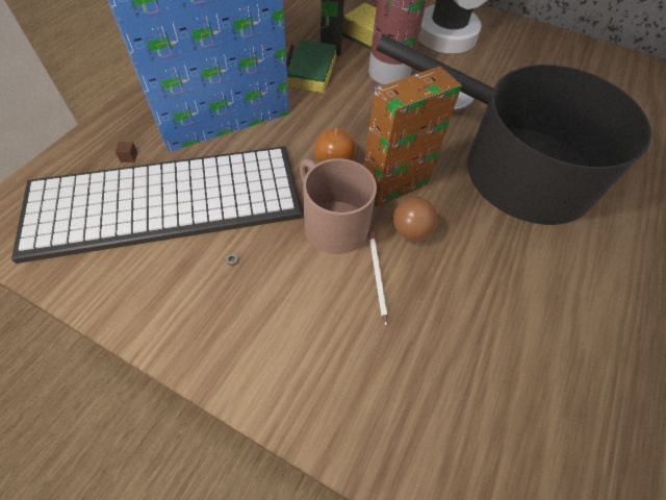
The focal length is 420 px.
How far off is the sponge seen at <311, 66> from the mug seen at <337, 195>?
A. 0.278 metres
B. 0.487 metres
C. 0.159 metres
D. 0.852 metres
A. 0.278 metres
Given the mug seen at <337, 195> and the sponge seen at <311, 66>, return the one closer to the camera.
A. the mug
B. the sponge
A. the mug
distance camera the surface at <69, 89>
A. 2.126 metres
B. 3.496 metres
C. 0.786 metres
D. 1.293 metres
A. 2.126 metres
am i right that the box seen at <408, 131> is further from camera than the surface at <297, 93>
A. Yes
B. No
B. No
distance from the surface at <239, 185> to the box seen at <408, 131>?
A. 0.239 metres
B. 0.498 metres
A. 0.239 metres
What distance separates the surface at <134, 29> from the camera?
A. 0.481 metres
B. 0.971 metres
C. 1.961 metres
A. 0.481 metres
